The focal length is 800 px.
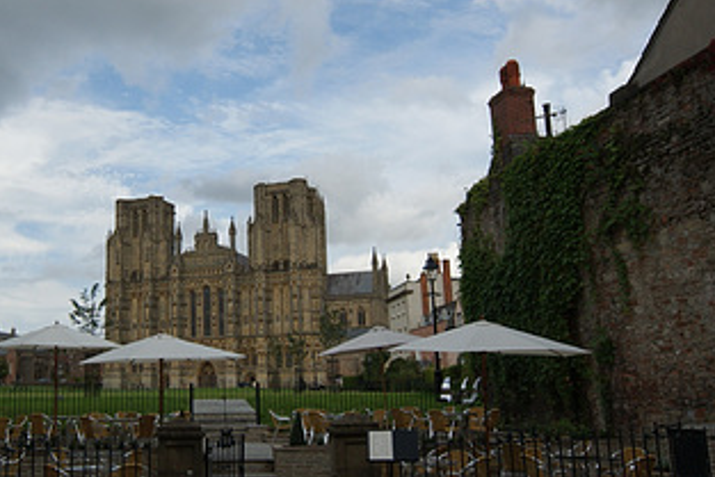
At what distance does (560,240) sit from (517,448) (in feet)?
24.4

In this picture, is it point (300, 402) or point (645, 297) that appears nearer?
point (645, 297)

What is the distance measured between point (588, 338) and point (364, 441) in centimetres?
1063

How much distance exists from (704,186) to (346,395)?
63.8ft

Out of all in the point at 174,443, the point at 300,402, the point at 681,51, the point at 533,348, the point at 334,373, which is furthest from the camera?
the point at 334,373

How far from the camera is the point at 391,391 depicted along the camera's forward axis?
34966mm

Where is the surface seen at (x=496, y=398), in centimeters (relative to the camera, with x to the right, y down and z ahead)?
(338, 401, 2123)

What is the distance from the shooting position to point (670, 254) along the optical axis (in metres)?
15.6

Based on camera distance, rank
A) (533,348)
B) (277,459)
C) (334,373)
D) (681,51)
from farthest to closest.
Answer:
(334,373) → (681,51) → (277,459) → (533,348)

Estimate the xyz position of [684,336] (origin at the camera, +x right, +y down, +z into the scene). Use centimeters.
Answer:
(561, 170, 1525)

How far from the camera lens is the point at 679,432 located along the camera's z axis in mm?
11205

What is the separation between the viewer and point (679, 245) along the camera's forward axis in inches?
606

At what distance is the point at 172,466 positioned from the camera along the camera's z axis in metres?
8.20

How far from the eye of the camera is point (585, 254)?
58.8ft

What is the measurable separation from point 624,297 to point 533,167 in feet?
12.8

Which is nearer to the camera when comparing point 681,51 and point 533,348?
point 533,348

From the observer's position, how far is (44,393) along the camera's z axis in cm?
3423

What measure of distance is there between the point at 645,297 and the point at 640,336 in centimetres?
75

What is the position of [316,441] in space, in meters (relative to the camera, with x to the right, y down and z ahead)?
(-0.94, 4.30, 17.26)

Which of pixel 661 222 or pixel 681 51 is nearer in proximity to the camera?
pixel 661 222

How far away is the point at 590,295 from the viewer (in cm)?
1791

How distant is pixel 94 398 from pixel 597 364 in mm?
24869

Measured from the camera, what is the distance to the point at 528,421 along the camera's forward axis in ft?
65.2
